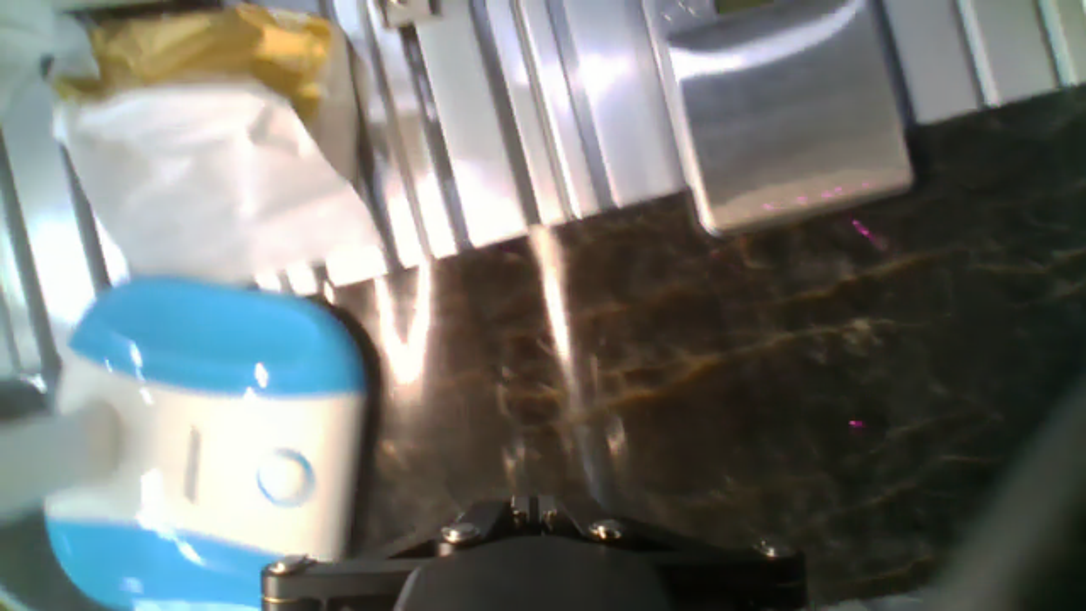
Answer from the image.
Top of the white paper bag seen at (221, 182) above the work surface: 6.4 cm.
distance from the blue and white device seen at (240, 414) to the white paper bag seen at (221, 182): 11.5 cm.
